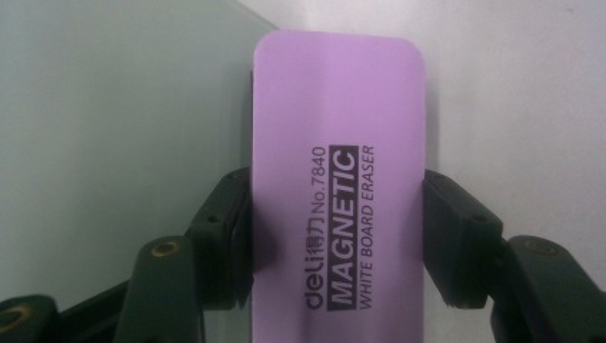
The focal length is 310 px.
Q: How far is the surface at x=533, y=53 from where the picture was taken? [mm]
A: About 110 mm.
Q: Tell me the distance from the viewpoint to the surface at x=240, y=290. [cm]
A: Maybe 7.1 cm.
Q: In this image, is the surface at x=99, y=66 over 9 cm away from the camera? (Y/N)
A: Y
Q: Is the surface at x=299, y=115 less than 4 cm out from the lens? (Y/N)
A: N
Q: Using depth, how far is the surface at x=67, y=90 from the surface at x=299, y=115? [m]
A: Somewhere around 0.137 m.
